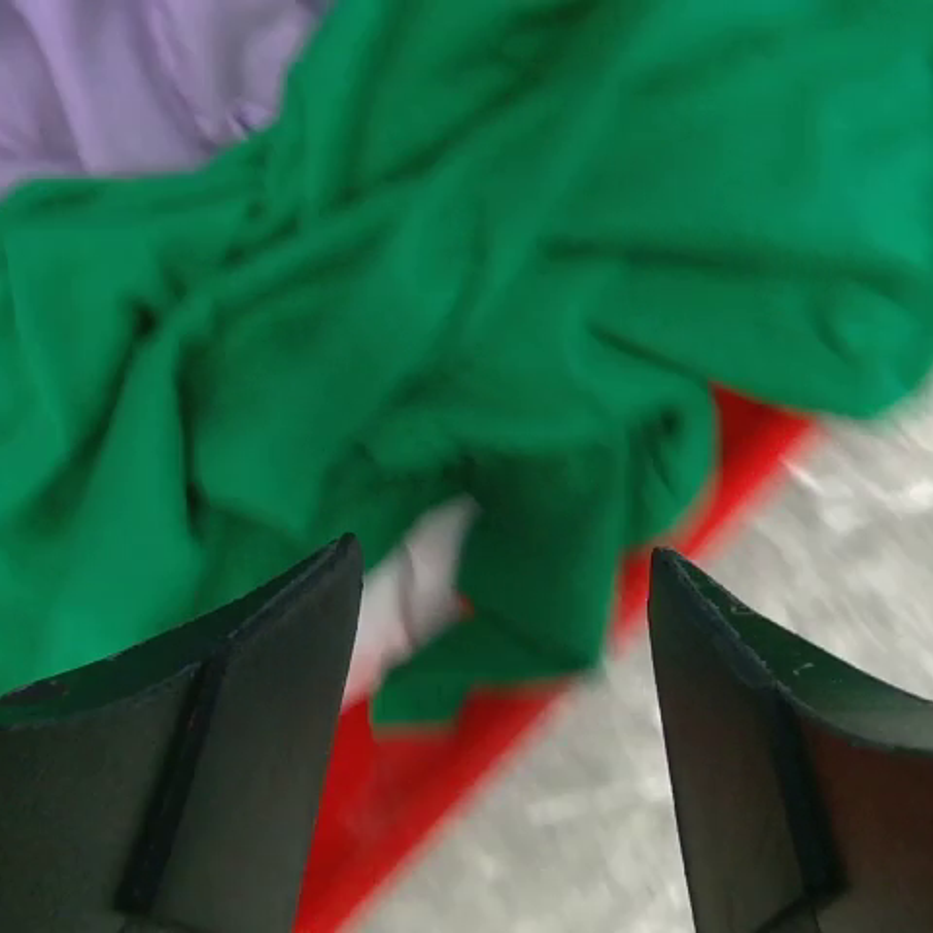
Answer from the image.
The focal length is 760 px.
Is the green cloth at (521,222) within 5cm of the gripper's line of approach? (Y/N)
Y.

